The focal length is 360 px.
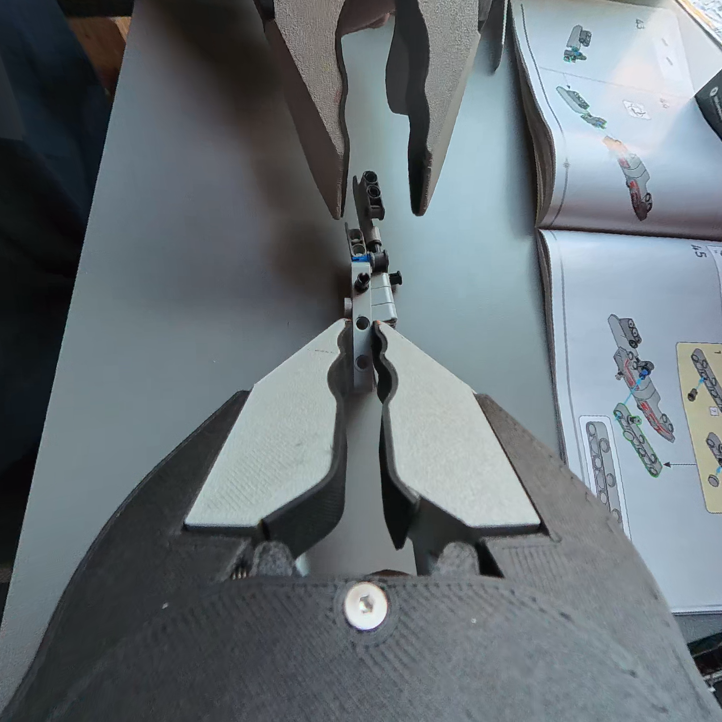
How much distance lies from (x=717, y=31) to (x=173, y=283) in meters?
0.419

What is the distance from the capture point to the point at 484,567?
6.0 centimetres

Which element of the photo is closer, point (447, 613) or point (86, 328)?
point (447, 613)

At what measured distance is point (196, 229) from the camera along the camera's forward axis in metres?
0.189

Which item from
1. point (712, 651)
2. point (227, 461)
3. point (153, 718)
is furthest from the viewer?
point (712, 651)

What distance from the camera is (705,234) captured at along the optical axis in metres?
0.211

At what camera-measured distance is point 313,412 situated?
0.089 m

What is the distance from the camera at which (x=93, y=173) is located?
21.7cm

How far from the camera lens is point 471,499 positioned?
68 mm

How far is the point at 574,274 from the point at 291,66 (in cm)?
16.6

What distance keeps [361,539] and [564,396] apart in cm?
12.3

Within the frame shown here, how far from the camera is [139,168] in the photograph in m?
0.194

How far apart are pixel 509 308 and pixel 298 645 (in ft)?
0.606

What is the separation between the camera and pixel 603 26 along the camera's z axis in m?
0.249

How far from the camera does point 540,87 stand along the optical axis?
21.4 centimetres

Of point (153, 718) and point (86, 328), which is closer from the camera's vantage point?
point (153, 718)

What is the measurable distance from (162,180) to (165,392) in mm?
115

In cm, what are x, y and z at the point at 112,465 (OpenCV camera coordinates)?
(-10.8, 4.6, 15.8)

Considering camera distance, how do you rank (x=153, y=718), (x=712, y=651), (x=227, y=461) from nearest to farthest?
(x=153, y=718)
(x=227, y=461)
(x=712, y=651)

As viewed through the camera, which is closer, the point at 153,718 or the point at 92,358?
the point at 153,718

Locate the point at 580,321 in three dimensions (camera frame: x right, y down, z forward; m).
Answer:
(0.117, -0.021, 0.192)

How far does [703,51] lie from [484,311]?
0.273 metres

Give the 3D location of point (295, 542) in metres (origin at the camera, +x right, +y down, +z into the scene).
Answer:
(-0.013, 0.035, 0.070)
